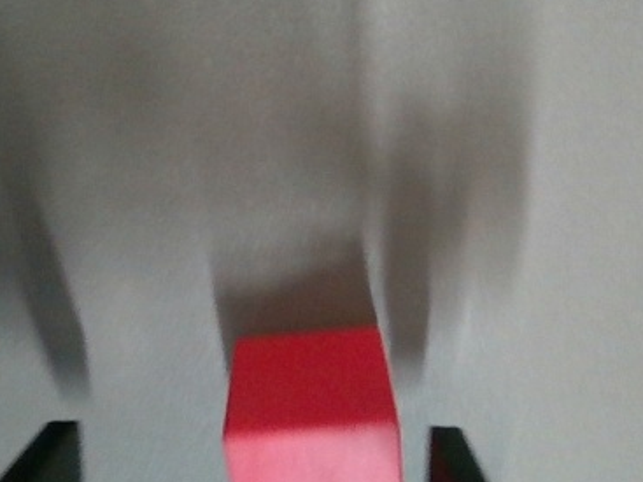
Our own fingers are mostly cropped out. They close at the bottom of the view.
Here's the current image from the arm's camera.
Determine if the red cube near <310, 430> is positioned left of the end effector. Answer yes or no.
no
